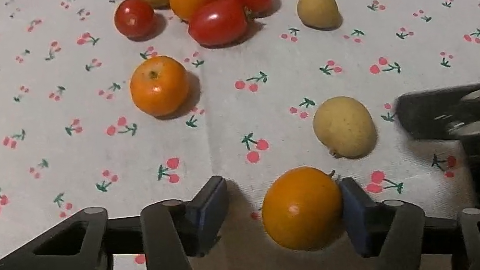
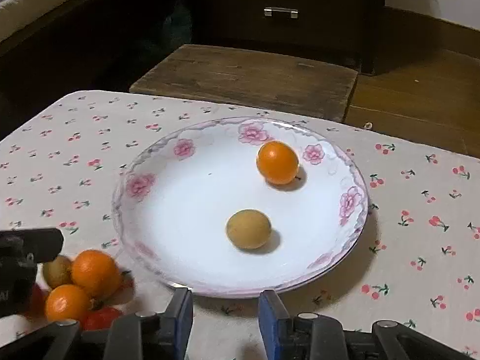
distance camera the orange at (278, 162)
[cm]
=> The z-distance from the camera to the orange at (278, 162) is 28.4 cm.
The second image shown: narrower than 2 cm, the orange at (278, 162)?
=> no
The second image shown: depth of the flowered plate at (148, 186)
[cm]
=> From where the picture was taken, the flowered plate at (148, 186) is about 29.4 cm away.
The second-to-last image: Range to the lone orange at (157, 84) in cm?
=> The camera is separated from the lone orange at (157, 84) by 18.2 cm.
